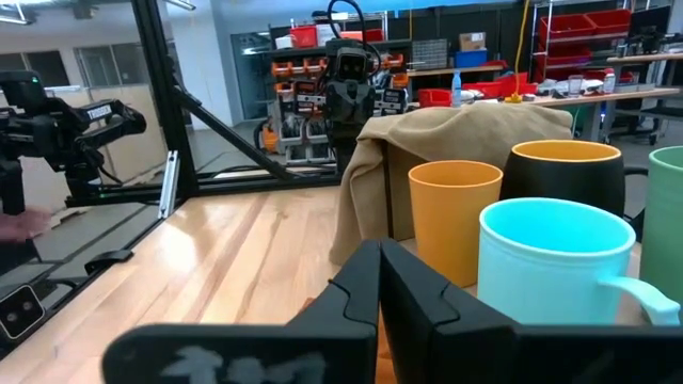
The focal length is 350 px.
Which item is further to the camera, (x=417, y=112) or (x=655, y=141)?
(x=655, y=141)

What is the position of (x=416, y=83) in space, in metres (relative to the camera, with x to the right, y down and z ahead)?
(0.784, -1.162, 3.648)

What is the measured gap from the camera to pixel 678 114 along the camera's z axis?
2806 mm

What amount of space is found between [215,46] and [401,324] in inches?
221.26

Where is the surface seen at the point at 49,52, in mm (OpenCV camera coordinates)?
(-3665, -1749, 4234)

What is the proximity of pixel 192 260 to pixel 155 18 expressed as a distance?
0.469 m

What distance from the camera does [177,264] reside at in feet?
1.589

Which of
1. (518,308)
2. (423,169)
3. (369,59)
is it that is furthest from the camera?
(369,59)

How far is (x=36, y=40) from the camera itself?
416.4cm

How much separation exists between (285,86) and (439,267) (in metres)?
2.091

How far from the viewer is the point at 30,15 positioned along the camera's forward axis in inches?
161.01

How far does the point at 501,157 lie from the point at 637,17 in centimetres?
437.0

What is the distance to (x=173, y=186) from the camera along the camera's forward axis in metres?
0.687

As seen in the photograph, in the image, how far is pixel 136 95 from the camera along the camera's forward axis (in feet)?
10.984

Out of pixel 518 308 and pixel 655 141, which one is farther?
pixel 655 141

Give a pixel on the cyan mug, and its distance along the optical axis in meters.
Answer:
(555,266), 0.189 meters

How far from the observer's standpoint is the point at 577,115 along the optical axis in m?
2.654

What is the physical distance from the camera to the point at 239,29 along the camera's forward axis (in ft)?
16.014
